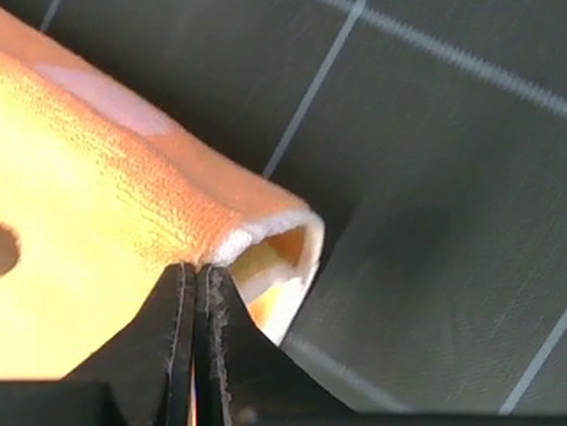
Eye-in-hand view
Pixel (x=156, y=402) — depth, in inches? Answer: Approx. 3.0 in.
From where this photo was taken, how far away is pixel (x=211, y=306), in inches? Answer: Approx. 4.6 in.
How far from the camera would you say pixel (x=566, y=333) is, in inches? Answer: Approx. 8.7 in.
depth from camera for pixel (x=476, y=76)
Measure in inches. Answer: Approx. 8.9 in.
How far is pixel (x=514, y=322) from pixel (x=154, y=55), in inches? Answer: Approx. 6.0 in.
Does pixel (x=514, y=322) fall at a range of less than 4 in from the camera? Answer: No.
